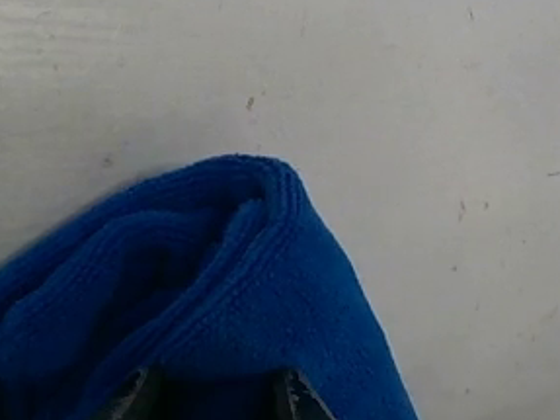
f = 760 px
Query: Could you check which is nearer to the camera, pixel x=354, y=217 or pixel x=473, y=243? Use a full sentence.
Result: Between pixel x=473, y=243 and pixel x=354, y=217, the nearer to the camera turns out to be pixel x=354, y=217.
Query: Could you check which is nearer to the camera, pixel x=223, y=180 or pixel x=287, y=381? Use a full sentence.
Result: Between pixel x=287, y=381 and pixel x=223, y=180, the nearer to the camera turns out to be pixel x=287, y=381.
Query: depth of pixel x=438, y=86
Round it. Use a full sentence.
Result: Relative to the camera, pixel x=438, y=86 sits at a depth of 10 inches.
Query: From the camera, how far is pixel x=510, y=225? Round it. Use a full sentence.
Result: Pixel x=510, y=225 has a depth from the camera of 11 inches.
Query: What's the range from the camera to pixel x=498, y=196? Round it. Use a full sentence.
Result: Seen from the camera, pixel x=498, y=196 lies at a depth of 11 inches.
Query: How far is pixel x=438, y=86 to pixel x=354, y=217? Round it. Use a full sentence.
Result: The segment joining pixel x=438, y=86 and pixel x=354, y=217 has a length of 2 inches.
